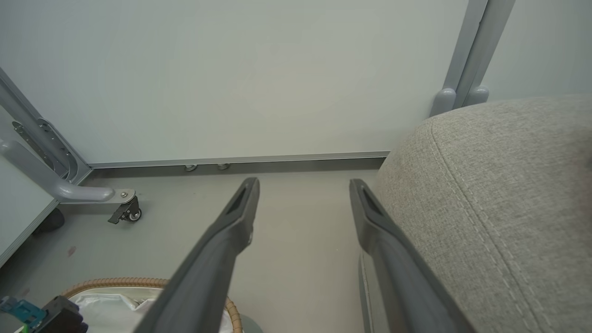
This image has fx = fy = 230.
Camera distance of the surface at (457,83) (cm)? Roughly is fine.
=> 44 centimetres
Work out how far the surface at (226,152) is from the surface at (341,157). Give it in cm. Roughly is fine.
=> 30 centimetres
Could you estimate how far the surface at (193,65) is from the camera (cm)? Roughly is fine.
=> 44 centimetres
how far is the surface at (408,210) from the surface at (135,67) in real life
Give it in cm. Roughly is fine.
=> 55 centimetres
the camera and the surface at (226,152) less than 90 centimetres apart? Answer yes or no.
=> yes
